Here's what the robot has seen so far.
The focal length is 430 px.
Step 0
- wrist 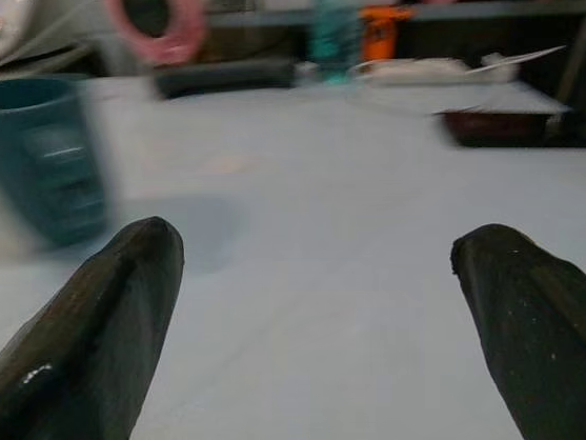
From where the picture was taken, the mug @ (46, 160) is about 234 mm away.
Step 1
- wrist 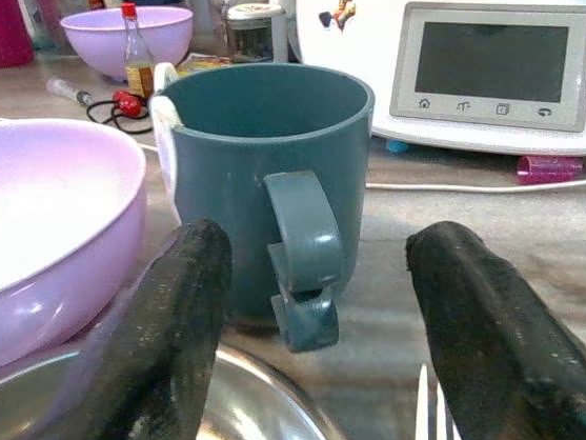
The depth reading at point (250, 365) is 130 mm.
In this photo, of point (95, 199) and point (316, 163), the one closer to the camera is point (316, 163).
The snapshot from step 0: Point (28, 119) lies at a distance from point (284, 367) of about 182 mm.
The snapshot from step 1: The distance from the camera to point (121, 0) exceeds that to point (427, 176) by 272 mm.
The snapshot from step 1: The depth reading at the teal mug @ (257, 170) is 123 mm.
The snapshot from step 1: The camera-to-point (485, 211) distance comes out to 242 mm.
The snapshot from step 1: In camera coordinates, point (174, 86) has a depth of 161 mm.
